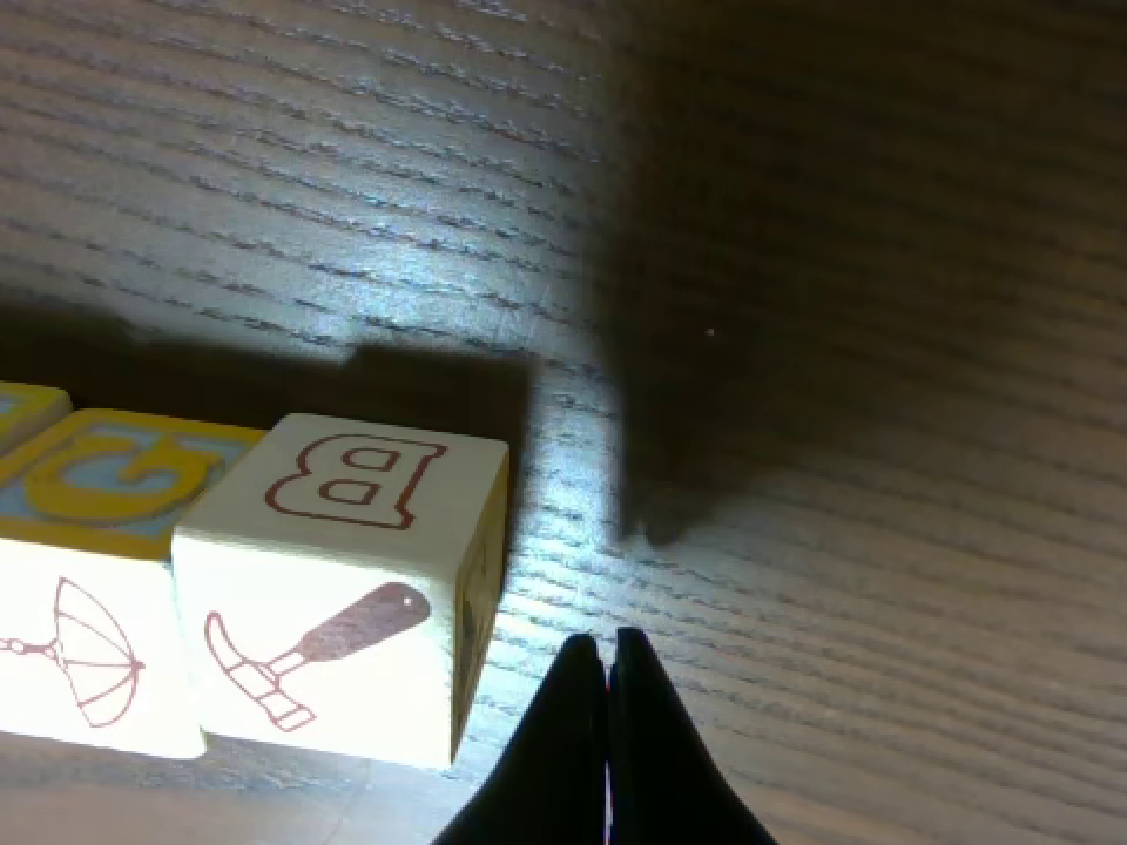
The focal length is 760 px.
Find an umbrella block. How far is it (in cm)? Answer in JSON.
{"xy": [41, 541], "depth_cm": 7.8}
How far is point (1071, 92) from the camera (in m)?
0.078
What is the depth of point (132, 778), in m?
0.141
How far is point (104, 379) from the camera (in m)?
0.104
